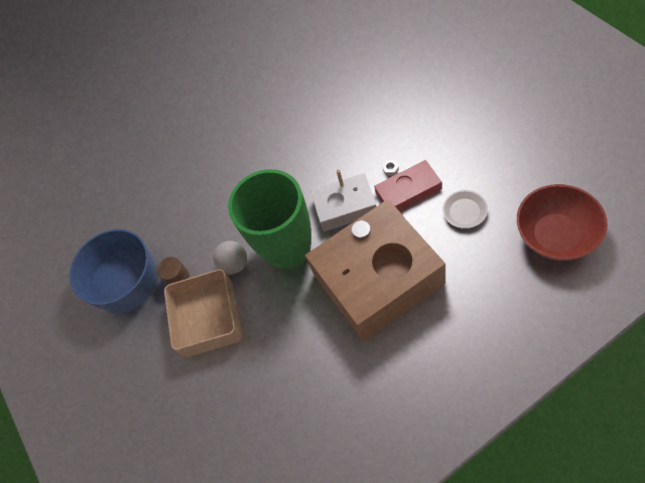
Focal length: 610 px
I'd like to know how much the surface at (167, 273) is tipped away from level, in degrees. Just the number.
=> 2
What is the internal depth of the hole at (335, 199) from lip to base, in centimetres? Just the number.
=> 1
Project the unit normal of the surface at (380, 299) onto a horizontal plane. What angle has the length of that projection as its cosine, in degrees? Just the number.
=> 90
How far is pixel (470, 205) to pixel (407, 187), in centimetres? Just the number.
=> 8
